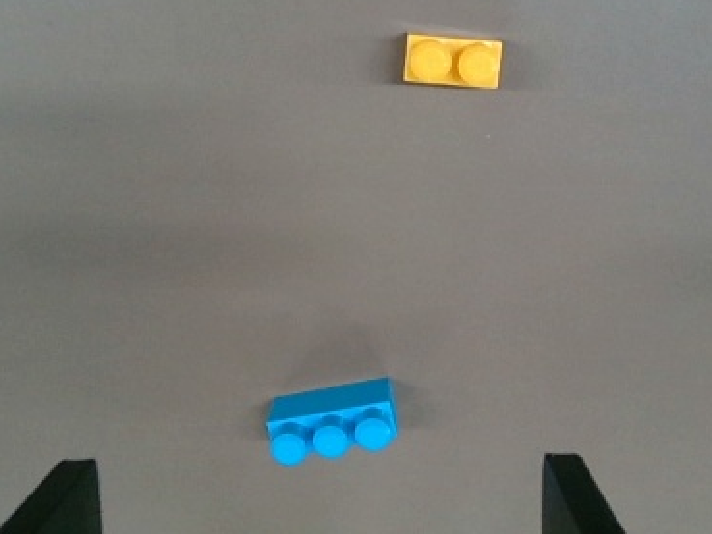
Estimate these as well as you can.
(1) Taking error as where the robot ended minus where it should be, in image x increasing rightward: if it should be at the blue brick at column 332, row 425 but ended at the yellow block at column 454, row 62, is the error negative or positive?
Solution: positive
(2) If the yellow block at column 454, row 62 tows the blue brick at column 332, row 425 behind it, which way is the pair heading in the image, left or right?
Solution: right
